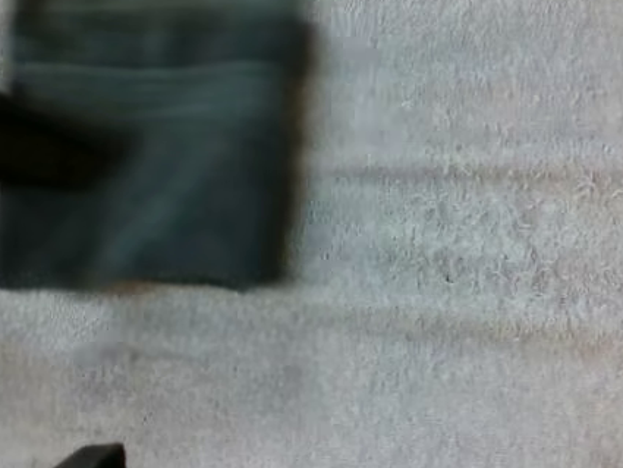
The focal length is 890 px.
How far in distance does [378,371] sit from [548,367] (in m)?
0.073

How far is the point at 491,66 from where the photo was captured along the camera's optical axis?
399mm

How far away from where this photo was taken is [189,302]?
1.428 feet

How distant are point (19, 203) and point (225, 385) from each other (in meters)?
0.168

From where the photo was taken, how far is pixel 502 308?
1.200ft

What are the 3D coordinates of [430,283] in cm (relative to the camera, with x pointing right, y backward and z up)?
(5.1, -38.2, -2.1)

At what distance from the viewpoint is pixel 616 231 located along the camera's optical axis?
1.161 ft

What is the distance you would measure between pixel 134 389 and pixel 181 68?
0.540 feet

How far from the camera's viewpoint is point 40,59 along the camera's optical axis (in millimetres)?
507

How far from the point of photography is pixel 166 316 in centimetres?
43.9

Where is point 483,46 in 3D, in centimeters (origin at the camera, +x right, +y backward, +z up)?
(7.7, -40.4, 8.5)

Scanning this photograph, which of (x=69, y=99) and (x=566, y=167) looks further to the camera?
(x=69, y=99)

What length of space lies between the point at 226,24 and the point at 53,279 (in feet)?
0.529

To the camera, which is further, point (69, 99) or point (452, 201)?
point (69, 99)

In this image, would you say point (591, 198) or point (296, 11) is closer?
point (591, 198)

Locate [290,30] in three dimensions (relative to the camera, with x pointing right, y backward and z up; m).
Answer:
(-0.010, -0.453, 0.102)

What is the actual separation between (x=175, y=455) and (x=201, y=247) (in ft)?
0.328

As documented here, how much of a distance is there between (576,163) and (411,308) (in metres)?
0.092

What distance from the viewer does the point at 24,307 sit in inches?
18.97

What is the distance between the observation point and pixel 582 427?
339 mm

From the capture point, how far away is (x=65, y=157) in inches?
17.33
